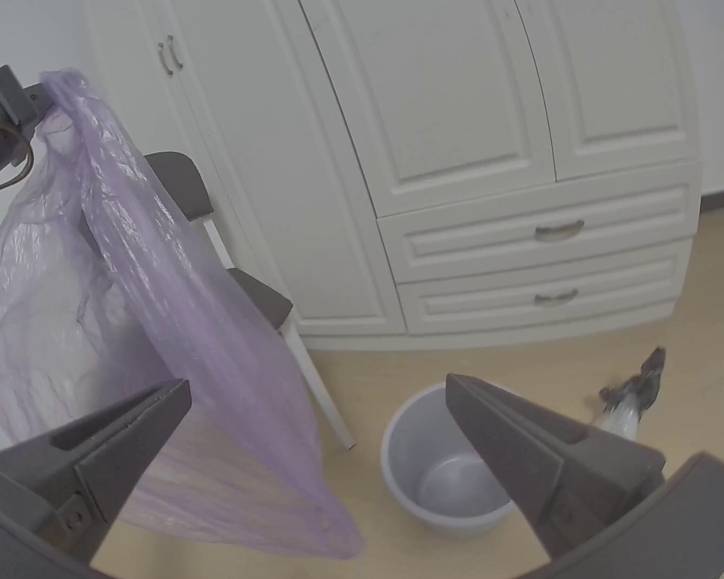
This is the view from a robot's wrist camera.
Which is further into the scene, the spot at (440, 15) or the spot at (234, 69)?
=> My answer is the spot at (234, 69).
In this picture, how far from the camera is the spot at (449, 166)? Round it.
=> 0.53 m or so.
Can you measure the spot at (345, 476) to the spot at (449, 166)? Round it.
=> It's about 0.71 m.
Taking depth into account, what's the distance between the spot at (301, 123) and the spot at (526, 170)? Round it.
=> ~0.49 m
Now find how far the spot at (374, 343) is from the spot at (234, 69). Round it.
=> Somewhere around 0.87 m.
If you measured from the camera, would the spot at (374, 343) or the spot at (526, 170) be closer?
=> The spot at (526, 170) is closest.
